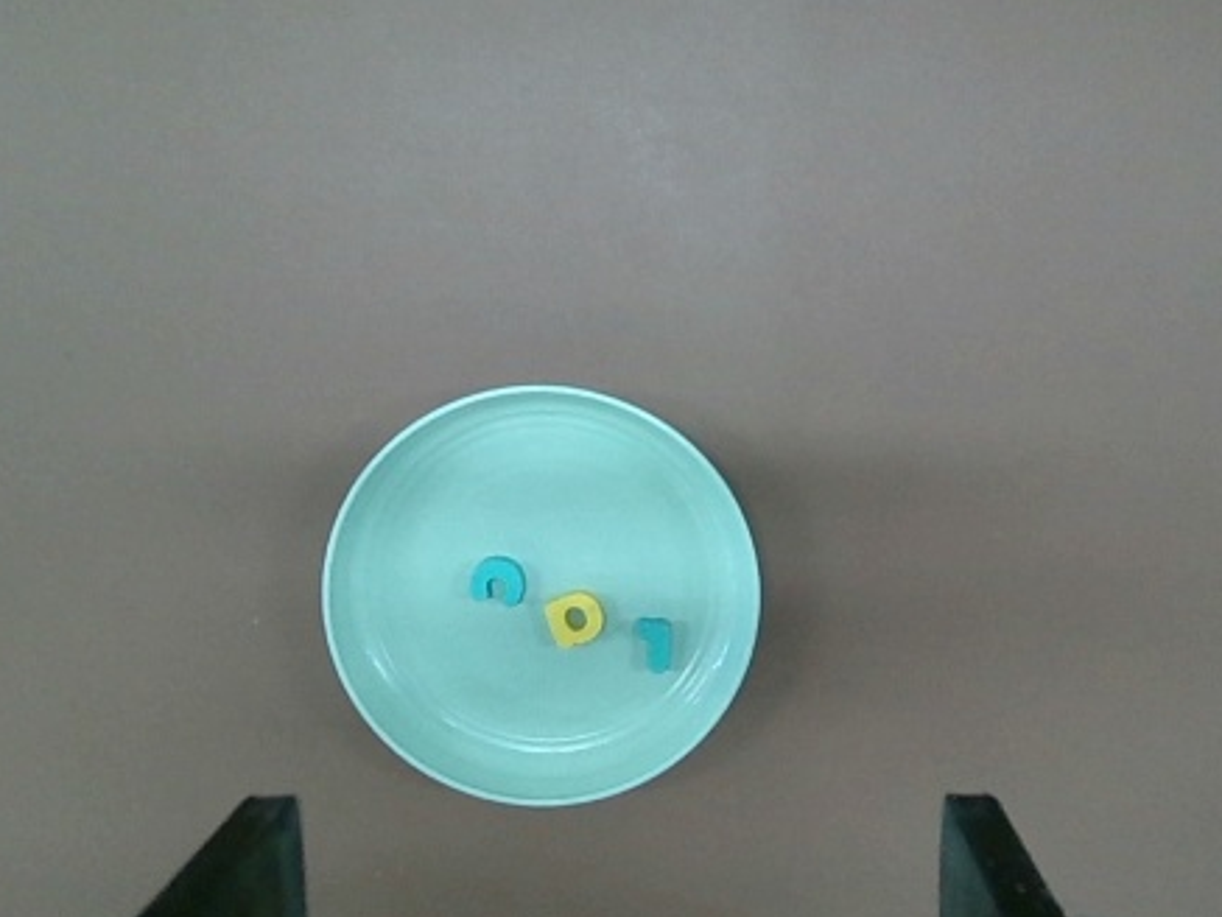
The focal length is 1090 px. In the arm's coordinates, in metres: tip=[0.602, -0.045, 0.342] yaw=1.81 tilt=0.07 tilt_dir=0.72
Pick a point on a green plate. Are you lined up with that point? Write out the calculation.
Green plate: pixel (404, 652)
Where the gripper would land: (646, 436)
Offset right in the picture ≈ -0.118 m
Offset up in the picture ≈ -0.101 m
Picture right, in the arm's axes = (cos(yaw), sin(yaw)) = (cos(1.81), sin(1.81)) = (-0.237, 0.972)
Picture up, in the arm's axes = (-sin(yaw), cos(yaw)) = (-0.972, -0.237)
Move = offset right × picture right + offset up × picture up = -0.118 × (-0.237, 0.972) + (-0.101) × (-0.972, -0.237) = (0.126, -0.091) m
New position = tip + move = (0.602, -0.045) + (0.126, -0.091) = (0.728, -0.136) m
Length of the move = √(0.126² + (-0.091)²) = 0.155 m
Lined up (within 0.02 m)? 0.155 ≥ 0.02, so no
